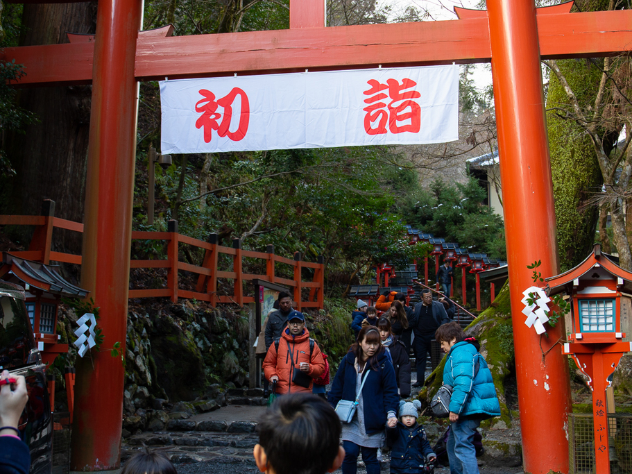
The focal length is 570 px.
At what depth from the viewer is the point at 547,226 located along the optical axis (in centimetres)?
558

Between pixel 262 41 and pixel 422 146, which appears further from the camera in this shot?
pixel 422 146

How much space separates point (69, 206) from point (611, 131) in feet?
27.3

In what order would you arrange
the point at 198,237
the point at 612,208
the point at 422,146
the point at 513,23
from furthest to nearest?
the point at 422,146
the point at 198,237
the point at 612,208
the point at 513,23

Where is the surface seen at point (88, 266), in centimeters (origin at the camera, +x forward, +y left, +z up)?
(616, 243, -32)

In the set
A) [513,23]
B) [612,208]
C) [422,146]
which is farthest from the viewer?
[422,146]

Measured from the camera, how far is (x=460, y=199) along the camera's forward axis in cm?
3041

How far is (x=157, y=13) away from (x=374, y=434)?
11.1m

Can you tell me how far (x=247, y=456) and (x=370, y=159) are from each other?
9376mm

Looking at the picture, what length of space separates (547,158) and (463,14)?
6.06 ft

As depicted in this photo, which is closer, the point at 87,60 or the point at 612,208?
the point at 87,60

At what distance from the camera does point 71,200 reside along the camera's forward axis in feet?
28.2

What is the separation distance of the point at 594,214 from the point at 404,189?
17.3 metres

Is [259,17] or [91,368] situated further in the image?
[259,17]

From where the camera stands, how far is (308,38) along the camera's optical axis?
20.8 feet

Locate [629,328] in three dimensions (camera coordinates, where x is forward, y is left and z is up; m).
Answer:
(4.97, -2.73, -0.80)

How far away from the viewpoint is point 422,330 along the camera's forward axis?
9923 millimetres

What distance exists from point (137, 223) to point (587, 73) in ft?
29.0

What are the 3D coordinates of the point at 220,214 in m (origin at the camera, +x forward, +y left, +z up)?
(15.15, 2.52, 0.59)

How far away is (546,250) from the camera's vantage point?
552 centimetres

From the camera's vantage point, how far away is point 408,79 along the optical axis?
20.6ft

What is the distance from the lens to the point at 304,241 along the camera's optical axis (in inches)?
677

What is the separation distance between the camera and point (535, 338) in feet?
17.7
